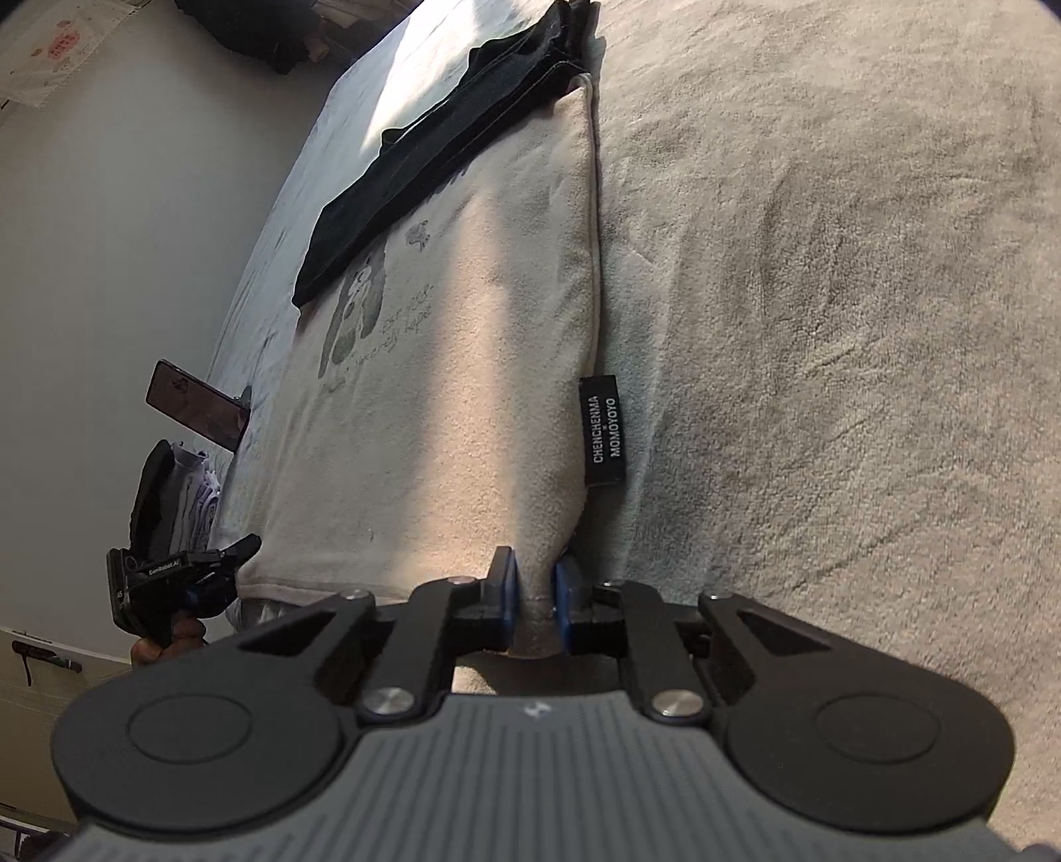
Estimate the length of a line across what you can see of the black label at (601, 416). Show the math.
Physical size ~ 3.5 cm
Endpoints: (598, 375), (606, 484)
Size in the image = sqrt((606 - 598)**2 + (484 - 375)**2) = 109 px
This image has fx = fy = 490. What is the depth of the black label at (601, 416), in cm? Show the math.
Distance = focal length * physical size / size in the image = 490 * 3.5 / 109 = 15.7 cm
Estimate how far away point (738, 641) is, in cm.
6.8
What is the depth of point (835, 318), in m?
0.108
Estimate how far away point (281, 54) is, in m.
1.662
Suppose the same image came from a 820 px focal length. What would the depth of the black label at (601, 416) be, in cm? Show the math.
Distance = focal length * physical size / size in the image = 820 * 3.5 / 109 = 26.3 cm
